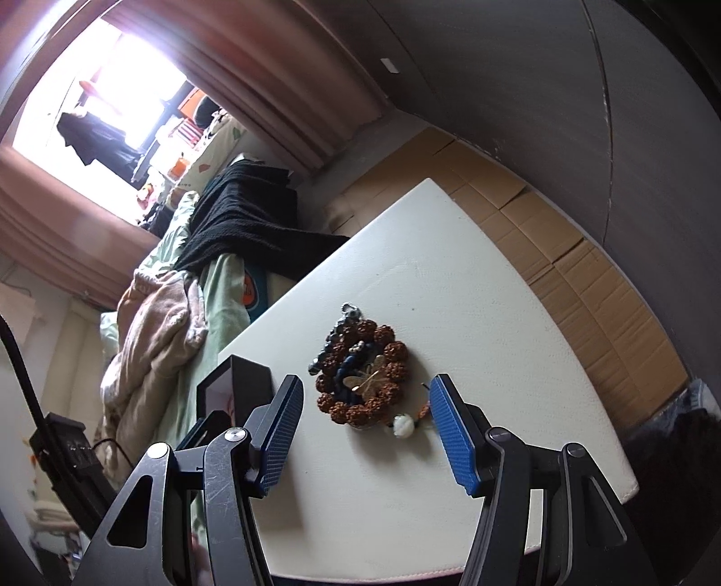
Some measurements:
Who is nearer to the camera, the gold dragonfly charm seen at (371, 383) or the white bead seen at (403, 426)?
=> The white bead
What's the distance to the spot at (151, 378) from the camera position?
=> 19.4 inches
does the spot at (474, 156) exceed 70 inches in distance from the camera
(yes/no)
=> No
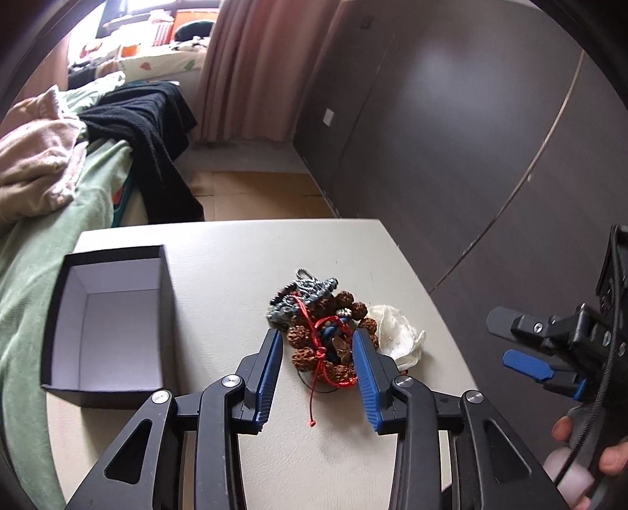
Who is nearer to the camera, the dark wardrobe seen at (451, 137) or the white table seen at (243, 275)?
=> The white table
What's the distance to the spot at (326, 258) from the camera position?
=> 11.2 inches
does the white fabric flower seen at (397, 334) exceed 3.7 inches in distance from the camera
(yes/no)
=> Yes
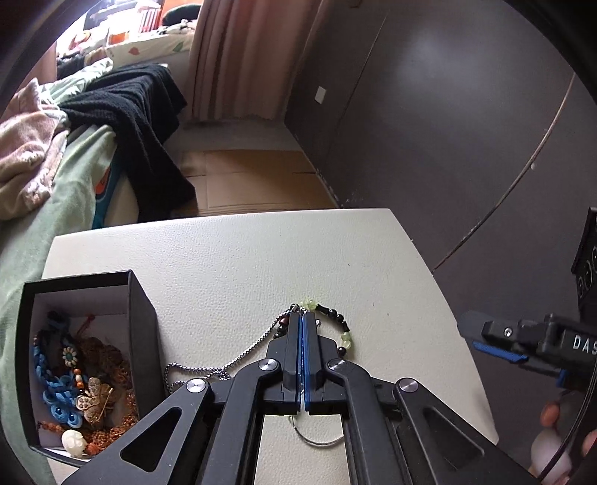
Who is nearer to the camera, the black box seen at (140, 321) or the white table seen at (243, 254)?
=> The black box
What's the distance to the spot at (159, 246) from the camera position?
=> 7.1 inches
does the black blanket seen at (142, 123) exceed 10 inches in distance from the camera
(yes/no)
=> Yes
